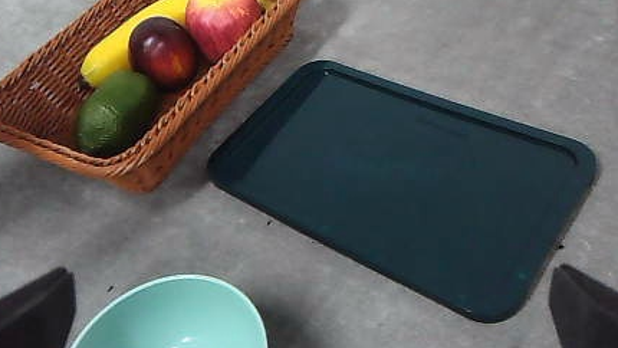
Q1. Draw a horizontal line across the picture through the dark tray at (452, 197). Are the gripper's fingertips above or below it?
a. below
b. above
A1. a

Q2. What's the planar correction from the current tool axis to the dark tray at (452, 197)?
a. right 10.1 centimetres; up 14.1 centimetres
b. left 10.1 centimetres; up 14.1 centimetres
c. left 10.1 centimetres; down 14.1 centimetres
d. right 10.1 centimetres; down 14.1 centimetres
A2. d

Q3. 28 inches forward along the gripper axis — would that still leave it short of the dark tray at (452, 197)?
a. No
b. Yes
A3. a

